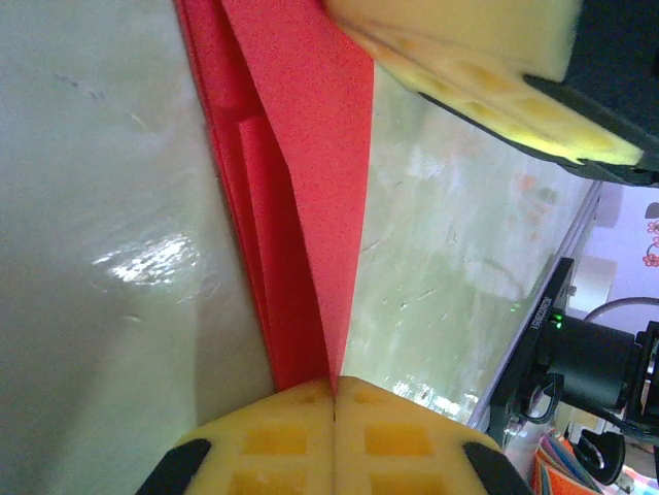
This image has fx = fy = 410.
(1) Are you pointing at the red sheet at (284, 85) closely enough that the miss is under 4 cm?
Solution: no
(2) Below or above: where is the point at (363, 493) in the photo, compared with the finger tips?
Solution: below
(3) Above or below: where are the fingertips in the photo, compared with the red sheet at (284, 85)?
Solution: below
